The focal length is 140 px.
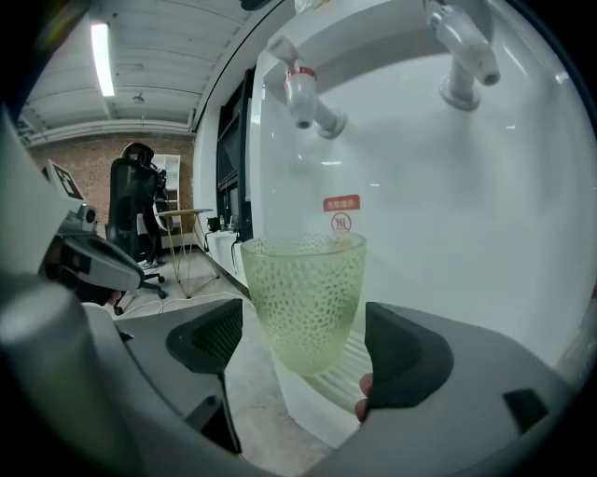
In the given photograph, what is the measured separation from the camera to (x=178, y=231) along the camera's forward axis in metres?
2.346

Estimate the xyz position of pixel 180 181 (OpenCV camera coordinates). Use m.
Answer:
(-2.498, -1.111, 2.322)

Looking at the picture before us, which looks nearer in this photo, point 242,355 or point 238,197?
point 242,355

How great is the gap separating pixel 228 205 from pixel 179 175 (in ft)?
5.268

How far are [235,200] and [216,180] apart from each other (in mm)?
514

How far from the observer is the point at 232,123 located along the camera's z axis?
146.5 centimetres

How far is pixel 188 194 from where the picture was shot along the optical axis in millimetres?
2479

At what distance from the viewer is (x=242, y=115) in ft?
4.167

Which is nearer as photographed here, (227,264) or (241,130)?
(227,264)

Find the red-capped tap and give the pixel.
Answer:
(303, 88)

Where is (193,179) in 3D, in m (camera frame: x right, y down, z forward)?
(-2.166, -1.119, 2.363)

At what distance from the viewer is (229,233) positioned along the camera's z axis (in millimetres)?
1594

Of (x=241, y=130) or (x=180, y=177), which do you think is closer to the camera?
(x=241, y=130)

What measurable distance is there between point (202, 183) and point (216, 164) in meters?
0.387

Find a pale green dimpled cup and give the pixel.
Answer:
(303,298)

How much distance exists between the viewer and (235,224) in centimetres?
164.6

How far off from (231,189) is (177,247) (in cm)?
179.3

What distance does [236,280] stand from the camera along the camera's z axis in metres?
1.092

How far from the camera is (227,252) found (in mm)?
1088
